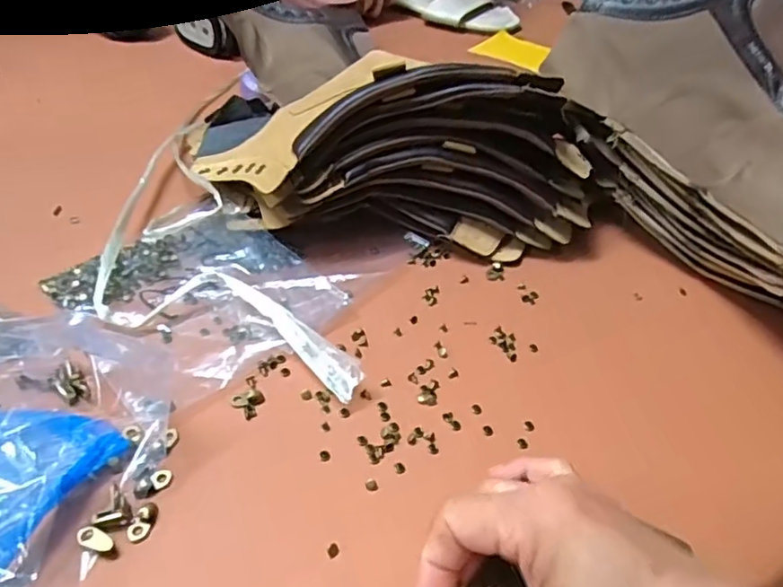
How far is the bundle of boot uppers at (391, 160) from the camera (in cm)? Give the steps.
Edge pixels: (185, 138), (586, 193)
Real size ≈ 29.3 cm
Size in the image = √((586 − 185)² + (193 − 138)²) = 405 px
Focal length ≈ 600 px
Depth = focal length × real size / size in the image = 600 × 29.3 / 405 = 43.4 cm
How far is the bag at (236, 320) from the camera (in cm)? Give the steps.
Edge pixels: (45, 279), (384, 274)
Real size ≈ 22.4 cm
Size in the image = √((384 − 45)² + (279 − 274)²) = 339 px
Depth = focal length × real size / size in the image = 600 × 22.4 / 339 = 39.6 cm
